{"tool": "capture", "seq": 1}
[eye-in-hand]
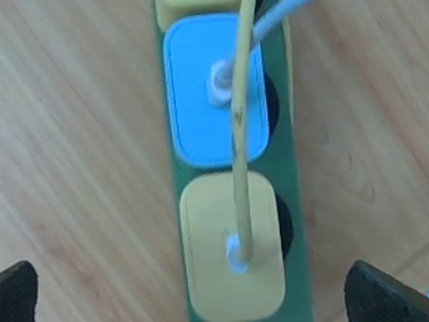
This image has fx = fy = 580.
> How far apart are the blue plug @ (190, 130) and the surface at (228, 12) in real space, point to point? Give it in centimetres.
3.5
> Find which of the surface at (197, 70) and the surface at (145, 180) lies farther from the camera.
surface at (145, 180)
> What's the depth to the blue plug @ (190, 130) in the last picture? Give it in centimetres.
16.0
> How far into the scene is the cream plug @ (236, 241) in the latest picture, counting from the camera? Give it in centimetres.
15.8
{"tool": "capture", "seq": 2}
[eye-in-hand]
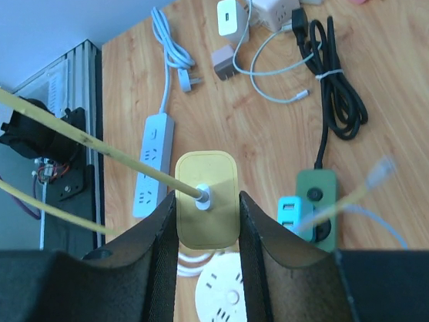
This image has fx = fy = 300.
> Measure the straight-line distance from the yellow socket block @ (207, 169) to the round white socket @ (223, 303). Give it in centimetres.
27.6
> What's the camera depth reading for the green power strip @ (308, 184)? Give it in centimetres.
35.0
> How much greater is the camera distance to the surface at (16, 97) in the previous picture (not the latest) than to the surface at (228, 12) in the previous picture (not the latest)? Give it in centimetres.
6.7
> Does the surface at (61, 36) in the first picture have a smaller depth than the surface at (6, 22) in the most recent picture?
yes
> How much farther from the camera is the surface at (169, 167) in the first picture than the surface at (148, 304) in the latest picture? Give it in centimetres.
16.9
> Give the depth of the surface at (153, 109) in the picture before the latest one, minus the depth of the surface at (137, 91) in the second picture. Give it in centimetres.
-35.3
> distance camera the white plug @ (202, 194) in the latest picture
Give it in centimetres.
12.1
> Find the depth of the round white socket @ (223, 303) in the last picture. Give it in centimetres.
34.6
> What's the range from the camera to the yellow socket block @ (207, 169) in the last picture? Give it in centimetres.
12.3
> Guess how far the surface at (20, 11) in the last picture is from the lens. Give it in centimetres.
64.6
